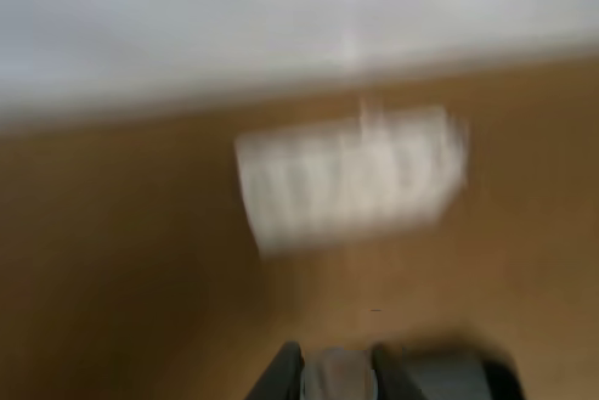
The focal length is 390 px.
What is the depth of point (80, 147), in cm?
42.5
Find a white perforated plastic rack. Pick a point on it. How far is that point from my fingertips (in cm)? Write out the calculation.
Where the fingertips would meet: at (337, 365), depth ≈ 9.7 cm
White perforated plastic rack: at (366, 192), depth ≈ 41.8 cm
Ahead = object depth - fingertip depth = 41.8 - 9.7 = 32.1 cm
Right of the fingertips ≈ 3.1 cm
Down from the fingertips ≈ -6.5 cm
Distance = sqrt(ahead^2 + right^2 + down^2) = sqrt(32.1^2 + 3.1^2 + (-6.5)^2) = 32.9 cm
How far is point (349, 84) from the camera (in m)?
0.470
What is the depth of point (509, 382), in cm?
31.3
